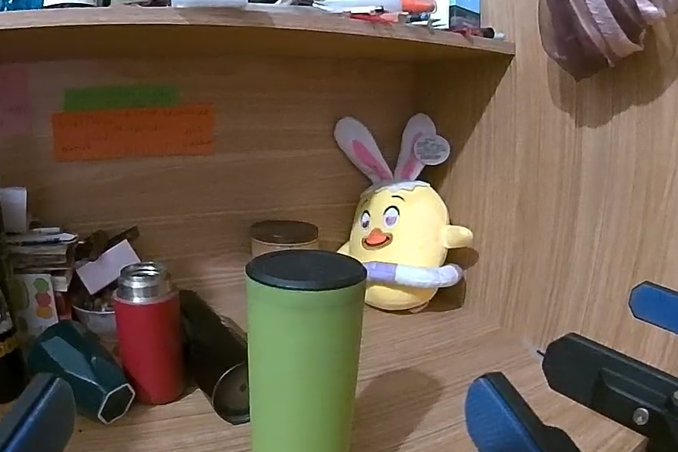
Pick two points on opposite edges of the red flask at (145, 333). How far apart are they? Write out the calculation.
Real size ~ 5.8 cm
Edge pixels: (117, 337), (180, 330)
Size in the image = sqrt((180 - 117)**2 + (337 - 330)**2) = 63 px
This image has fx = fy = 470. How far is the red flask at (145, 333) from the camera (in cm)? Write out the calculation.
Depth = focal length * real size / size in the image = 470 * 5.8 / 63 = 43.3 cm
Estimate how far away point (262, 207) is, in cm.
67.3
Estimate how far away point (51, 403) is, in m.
0.094
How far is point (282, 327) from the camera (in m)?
0.238
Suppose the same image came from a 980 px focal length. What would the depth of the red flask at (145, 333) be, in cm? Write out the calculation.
Depth = focal length * real size / size in the image = 980 * 5.8 / 63 = 90.2 cm
